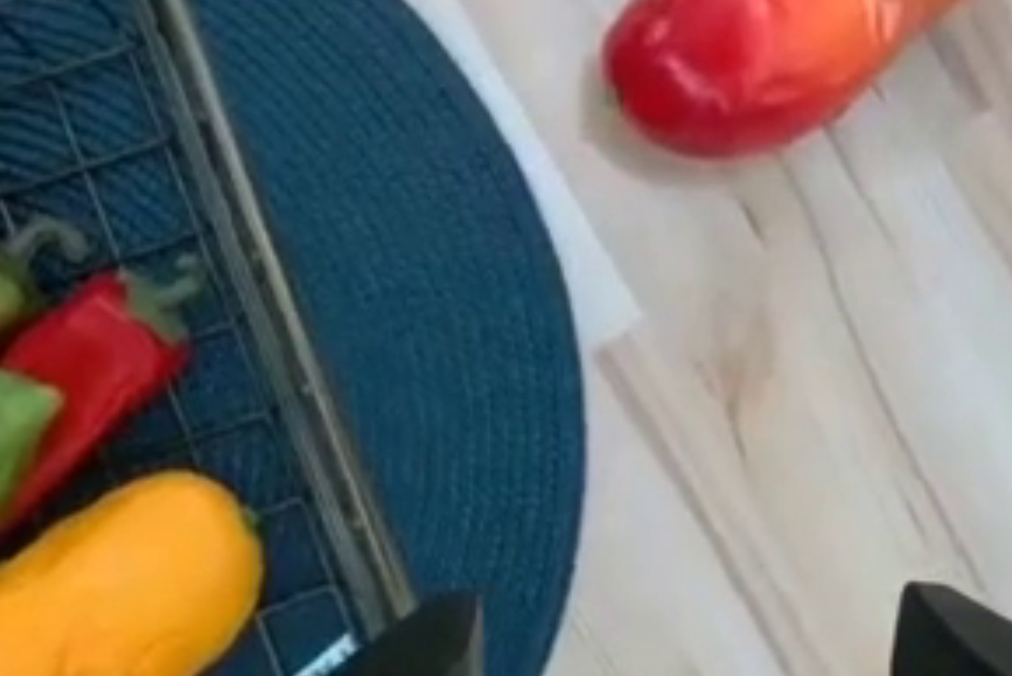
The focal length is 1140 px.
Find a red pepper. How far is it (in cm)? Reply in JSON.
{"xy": [92, 387], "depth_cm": 30.1}
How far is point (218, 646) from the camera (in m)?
0.316
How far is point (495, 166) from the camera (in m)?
0.345
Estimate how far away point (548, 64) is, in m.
0.346
